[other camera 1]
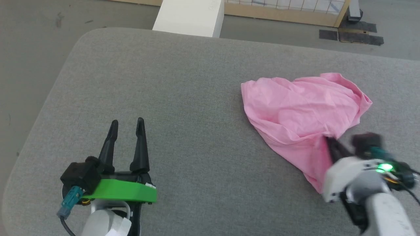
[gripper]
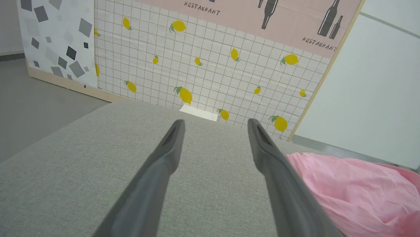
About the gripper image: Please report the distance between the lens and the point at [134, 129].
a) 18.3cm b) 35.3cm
b) 35.3cm
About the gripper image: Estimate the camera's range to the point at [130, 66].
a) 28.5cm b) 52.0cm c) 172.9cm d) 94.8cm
d) 94.8cm
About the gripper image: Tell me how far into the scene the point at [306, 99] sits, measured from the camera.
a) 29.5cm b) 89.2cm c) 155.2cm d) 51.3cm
b) 89.2cm
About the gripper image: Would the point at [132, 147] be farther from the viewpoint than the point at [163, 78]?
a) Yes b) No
b) No
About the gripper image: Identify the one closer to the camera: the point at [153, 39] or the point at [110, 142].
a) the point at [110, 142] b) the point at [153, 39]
a) the point at [110, 142]
